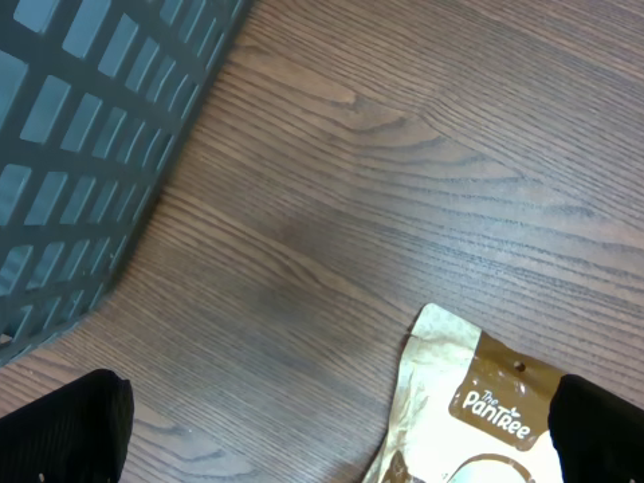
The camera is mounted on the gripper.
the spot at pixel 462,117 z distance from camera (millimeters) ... 307
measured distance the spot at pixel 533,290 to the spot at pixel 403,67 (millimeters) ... 184
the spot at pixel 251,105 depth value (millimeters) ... 324
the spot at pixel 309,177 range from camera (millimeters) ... 320
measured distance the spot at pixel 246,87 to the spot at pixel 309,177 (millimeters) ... 82
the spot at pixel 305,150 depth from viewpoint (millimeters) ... 320
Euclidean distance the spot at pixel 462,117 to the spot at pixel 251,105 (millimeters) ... 153
